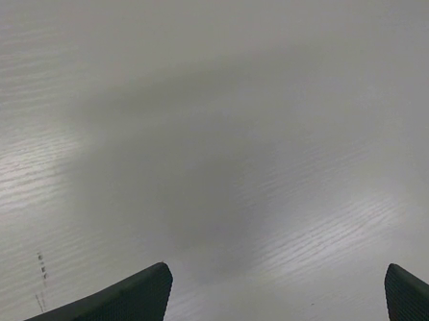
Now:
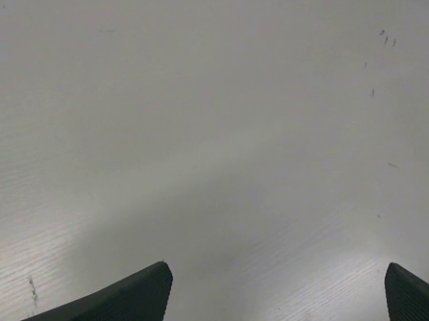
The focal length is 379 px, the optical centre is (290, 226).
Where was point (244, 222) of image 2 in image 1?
[291, 205]
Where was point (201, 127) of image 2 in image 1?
[257, 83]
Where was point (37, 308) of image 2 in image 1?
[45, 287]
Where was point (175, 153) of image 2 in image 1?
[222, 113]
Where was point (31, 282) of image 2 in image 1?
[39, 256]
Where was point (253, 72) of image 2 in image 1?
[330, 16]
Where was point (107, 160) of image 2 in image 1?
[139, 115]
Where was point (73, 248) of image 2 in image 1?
[91, 220]
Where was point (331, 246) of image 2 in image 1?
[379, 240]
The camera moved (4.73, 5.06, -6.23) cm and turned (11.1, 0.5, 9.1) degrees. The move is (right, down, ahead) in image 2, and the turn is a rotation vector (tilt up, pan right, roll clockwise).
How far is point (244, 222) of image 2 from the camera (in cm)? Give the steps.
In image 1: (291, 205)
Lens distortion: small
Without the rotation = (291, 205) rotated by (-11.1, -0.5, -9.1) degrees = (290, 279)
Parallax in y = 279 - 222 = 57 px
Pixels from centre = 279 - 226 = 53 px
Depth = (focal length * move down - pixels from centre * move ahead) / parallax = (379 * 5.06 - 53 * (-6.23)) / 57 = (1917.74 - (-330.19)) / 57 = 2247.93 / 57 = 39.4 cm
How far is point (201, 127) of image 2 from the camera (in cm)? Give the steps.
In image 1: (257, 83)
Lens distortion: small
Without the rotation = (257, 83) rotated by (-11.1, -0.5, -9.1) degrees = (240, 168)
Parallax in y = 168 - 127 = 41 px
Pixels from centre = 168 - 226 = -58 px
Depth = (focal length * move down - pixels from centre * move ahead) / parallax = (379 * 5.06 - (-58) * (-6.23)) / 41 = (1917.74 - 361.34) / 41 = 1556.4 / 41 = 38.0 cm
